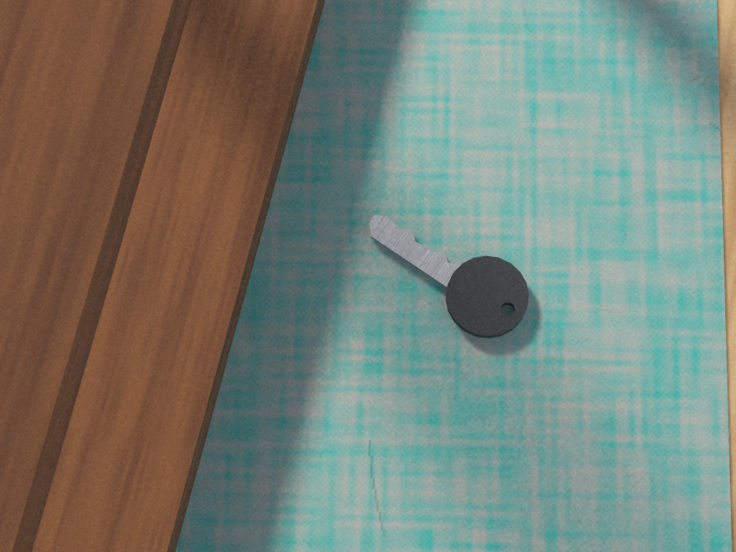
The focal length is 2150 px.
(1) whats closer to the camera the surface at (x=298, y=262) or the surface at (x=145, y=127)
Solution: surface at (x=145, y=127)
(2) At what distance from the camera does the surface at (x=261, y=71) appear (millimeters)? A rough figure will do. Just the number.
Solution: 606
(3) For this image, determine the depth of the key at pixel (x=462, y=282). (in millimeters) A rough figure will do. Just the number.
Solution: 604
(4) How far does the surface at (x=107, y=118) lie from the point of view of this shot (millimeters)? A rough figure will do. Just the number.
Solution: 384
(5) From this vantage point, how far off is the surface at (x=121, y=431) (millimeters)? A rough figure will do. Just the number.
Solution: 578
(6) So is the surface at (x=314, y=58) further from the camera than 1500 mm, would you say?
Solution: No.
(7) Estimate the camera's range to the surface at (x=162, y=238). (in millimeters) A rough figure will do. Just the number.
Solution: 592
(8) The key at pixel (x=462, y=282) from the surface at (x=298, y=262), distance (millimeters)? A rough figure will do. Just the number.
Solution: 47
